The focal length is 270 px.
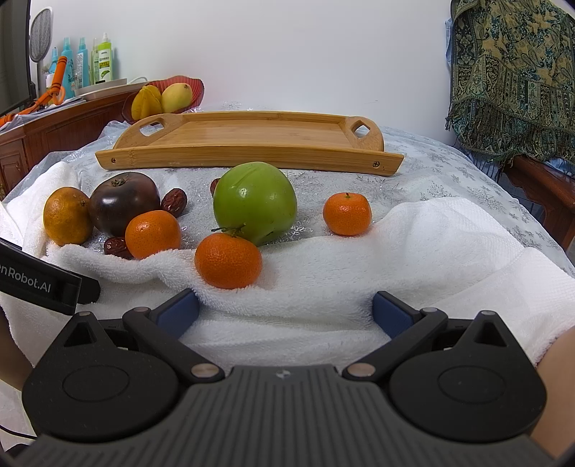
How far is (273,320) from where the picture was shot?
13.1cm

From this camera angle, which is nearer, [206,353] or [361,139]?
[206,353]

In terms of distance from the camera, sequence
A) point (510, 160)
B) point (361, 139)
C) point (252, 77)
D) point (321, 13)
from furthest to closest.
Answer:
point (252, 77) > point (321, 13) > point (510, 160) > point (361, 139)

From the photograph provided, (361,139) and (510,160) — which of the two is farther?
(510,160)

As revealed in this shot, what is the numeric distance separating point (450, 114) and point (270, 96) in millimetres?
516

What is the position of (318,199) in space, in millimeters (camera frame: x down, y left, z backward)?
(-26, -29, -235)

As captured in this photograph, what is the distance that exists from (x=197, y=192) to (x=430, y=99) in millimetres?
733

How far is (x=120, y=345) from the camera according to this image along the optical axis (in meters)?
0.075

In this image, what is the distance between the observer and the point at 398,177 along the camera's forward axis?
0.279 metres

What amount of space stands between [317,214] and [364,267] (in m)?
0.069

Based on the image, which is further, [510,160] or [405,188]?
[510,160]

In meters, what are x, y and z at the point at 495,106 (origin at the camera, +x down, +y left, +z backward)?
(-0.320, -0.548, -0.479)

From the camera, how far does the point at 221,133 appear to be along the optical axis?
0.384m

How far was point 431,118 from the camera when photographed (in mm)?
666

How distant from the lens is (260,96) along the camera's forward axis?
0.730m

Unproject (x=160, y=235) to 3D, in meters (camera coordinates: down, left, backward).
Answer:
(0.004, 0.081, -0.160)

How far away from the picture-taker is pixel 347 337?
118 mm

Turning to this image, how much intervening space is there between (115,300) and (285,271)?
109 mm

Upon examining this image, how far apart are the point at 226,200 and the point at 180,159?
6.23 inches

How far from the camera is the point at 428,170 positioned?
0.316m

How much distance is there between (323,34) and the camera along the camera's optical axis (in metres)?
0.599

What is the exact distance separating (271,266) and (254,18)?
772mm

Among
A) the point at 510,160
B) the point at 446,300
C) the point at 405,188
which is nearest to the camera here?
the point at 446,300
